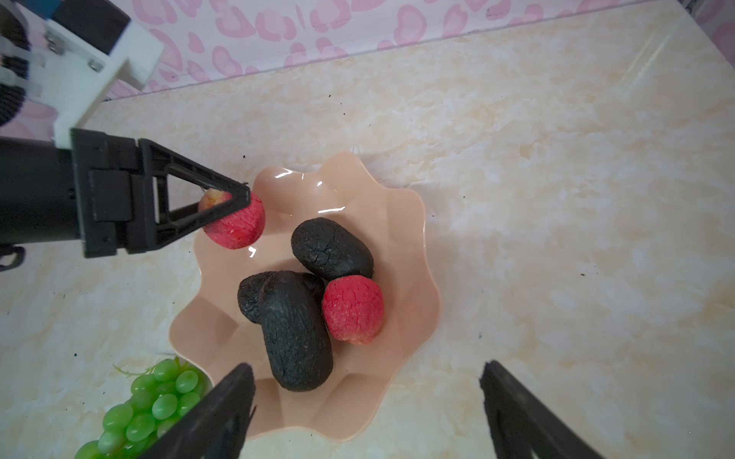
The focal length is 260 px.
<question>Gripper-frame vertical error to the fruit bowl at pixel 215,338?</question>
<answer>Go 110 mm down.</answer>
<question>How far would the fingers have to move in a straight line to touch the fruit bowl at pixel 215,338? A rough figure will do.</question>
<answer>Approximately 212 mm.</answer>
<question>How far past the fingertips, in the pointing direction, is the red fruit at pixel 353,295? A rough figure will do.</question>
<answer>The red fruit at pixel 353,295: 105 mm.</answer>
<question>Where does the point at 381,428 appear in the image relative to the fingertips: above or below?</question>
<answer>In the image, the point at 381,428 is below the fingertips.</answer>
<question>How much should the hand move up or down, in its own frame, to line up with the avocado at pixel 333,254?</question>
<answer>It's 44 mm down.</answer>
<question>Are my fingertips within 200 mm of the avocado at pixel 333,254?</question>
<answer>Yes.</answer>
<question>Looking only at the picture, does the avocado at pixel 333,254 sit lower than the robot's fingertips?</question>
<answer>No.</answer>
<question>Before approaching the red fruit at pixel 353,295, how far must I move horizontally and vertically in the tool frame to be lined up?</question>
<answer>Move 8 mm left and 53 mm down.</answer>
